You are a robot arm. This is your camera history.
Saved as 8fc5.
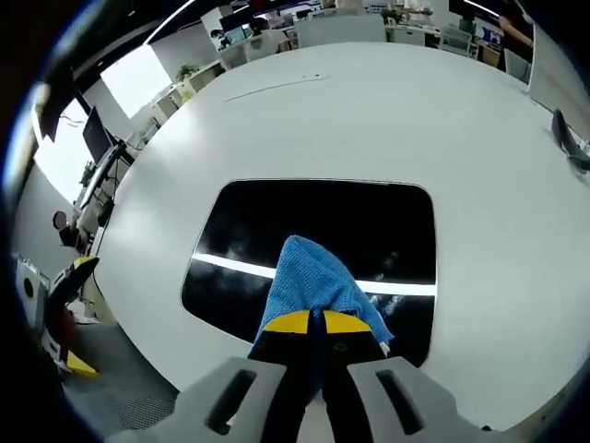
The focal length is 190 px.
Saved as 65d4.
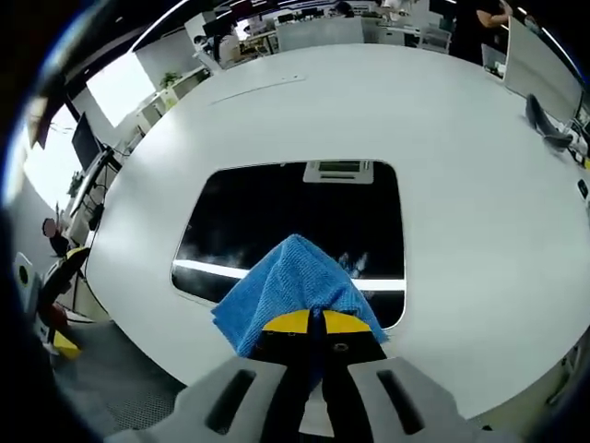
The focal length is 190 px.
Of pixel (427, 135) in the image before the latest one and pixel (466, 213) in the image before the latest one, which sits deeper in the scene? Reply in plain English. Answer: Comparing pixel (427, 135) in the image before the latest one with pixel (466, 213) in the image before the latest one, the object at greater depth is pixel (427, 135) in the image before the latest one.
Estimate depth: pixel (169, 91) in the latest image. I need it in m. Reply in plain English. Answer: Relative to the camera, pixel (169, 91) in the latest image sits at a depth of 2.386 m.
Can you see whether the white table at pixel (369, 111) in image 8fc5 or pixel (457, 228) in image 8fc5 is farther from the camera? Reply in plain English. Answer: In terms of distance to the camera, between the white table at pixel (369, 111) in image 8fc5 and pixel (457, 228) in image 8fc5 the larger belongs to the white table at pixel (369, 111) in image 8fc5.
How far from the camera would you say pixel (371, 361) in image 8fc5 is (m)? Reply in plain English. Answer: As far as I can tell, pixel (371, 361) in image 8fc5 is 0.060 m from the camera.
